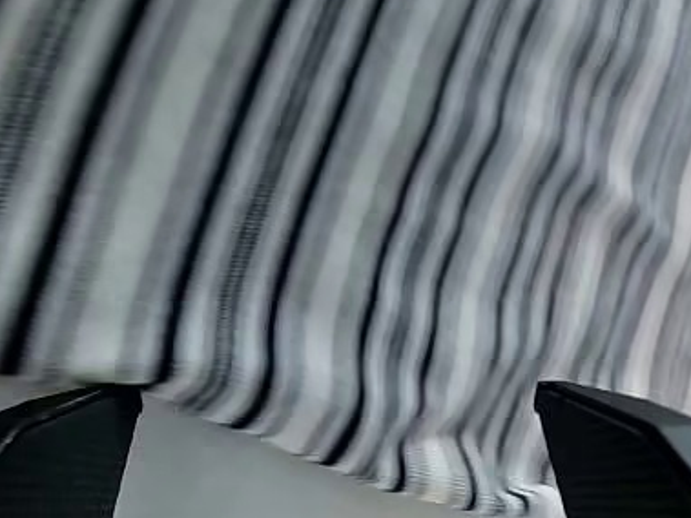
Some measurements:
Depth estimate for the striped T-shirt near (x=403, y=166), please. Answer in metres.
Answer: Roughly 0.128 meters.
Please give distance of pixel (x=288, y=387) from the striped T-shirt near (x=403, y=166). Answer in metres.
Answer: Roughly 0.055 meters.
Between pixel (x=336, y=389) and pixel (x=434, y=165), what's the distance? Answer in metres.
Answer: Roughly 0.056 meters.
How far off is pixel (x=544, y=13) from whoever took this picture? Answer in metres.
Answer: Roughly 0.152 meters.
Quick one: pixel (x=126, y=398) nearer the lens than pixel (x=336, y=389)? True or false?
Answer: True.
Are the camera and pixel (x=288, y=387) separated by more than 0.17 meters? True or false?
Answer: False.
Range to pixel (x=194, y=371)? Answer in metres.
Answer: Roughly 0.092 meters.
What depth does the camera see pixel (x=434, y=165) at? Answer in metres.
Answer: Roughly 0.133 meters.
